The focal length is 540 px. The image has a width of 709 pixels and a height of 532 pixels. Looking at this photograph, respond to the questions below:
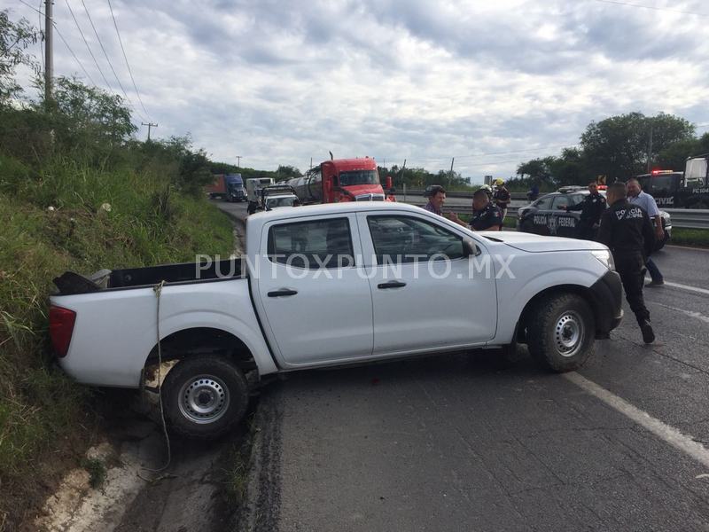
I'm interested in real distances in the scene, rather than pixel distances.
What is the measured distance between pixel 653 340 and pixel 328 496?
4351 millimetres

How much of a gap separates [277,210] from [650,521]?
3.65 metres

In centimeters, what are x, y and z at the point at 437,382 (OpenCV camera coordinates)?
(77, 108, 504)

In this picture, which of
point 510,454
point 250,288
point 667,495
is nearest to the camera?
point 667,495

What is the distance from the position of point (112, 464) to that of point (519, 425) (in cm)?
317

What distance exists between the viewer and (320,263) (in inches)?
182

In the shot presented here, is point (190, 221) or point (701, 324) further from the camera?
point (190, 221)

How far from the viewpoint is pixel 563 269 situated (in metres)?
4.93

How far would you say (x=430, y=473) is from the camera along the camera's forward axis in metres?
3.50

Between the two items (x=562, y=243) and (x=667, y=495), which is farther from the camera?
(x=562, y=243)

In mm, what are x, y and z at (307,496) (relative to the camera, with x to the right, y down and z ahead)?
(-286, 1419, 3348)

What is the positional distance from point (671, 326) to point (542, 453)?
395 cm

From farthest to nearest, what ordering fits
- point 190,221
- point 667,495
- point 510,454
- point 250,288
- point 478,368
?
point 190,221 > point 478,368 > point 250,288 > point 510,454 > point 667,495

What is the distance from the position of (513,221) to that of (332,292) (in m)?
18.7

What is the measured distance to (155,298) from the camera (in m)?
4.21

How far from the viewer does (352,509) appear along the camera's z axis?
319cm

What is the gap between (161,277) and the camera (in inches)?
219

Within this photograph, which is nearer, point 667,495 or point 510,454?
point 667,495

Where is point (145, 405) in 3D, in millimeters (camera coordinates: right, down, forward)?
(-1883, 1259, 4914)

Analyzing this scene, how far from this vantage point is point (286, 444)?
402cm

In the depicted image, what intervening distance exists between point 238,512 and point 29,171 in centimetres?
734

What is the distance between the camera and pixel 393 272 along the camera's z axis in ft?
15.3

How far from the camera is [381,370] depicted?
5.43m
